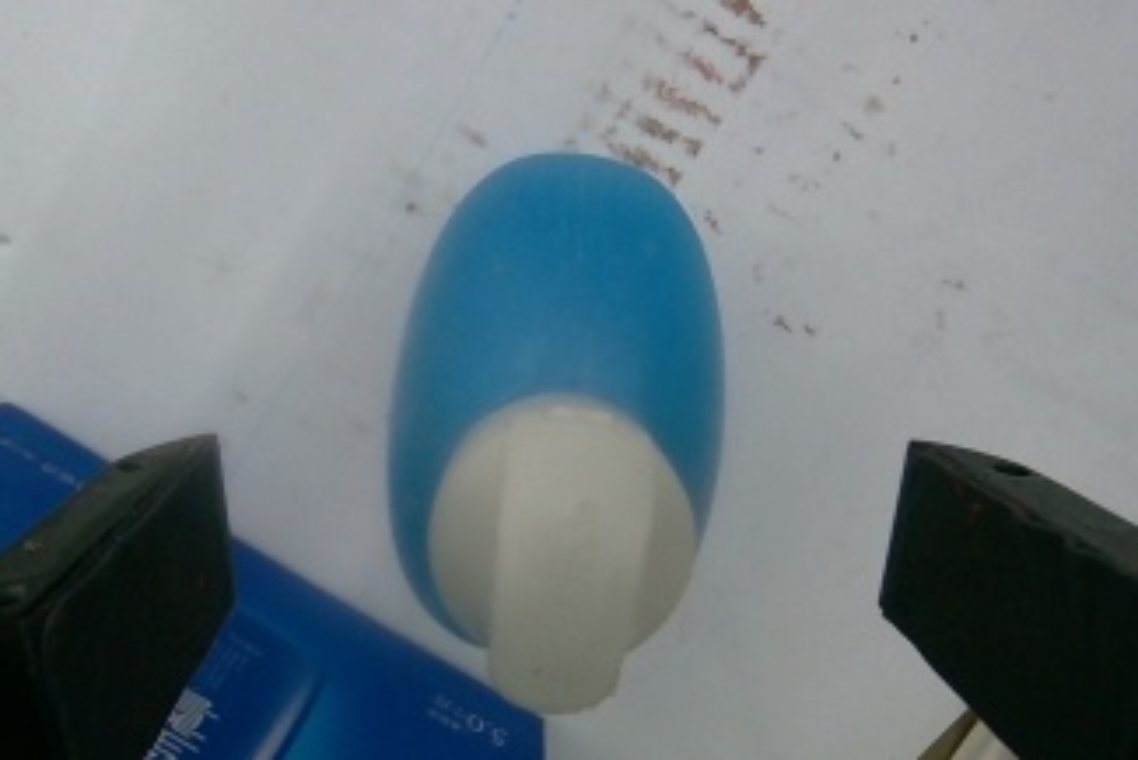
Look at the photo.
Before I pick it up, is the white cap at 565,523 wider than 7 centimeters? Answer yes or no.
No
